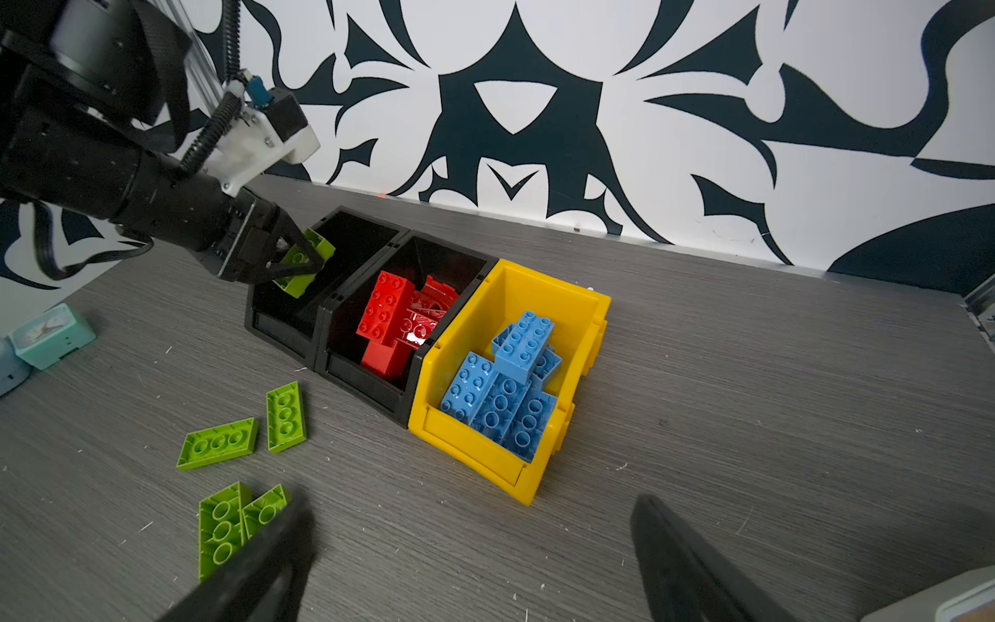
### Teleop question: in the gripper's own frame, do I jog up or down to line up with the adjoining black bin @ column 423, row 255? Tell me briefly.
Shift down.

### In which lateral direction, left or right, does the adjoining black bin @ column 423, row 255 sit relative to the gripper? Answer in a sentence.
To grasp the adjoining black bin @ column 423, row 255, the jaws have to slide left.

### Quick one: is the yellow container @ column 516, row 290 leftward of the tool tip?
No

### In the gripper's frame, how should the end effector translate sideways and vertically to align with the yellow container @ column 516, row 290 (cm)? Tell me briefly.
Move 4.7 cm to the right and 6.0 cm down.

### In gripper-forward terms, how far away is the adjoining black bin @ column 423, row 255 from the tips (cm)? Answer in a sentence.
For the fingertips to be even with the adjoining black bin @ column 423, row 255, the arm must advance 35.4 cm.

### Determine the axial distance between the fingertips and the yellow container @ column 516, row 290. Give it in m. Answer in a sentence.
Counting only the direction the gripper points, the yellow container @ column 516, row 290 is ahead of the jaw tips by 0.285 m.

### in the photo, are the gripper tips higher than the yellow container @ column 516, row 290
No.

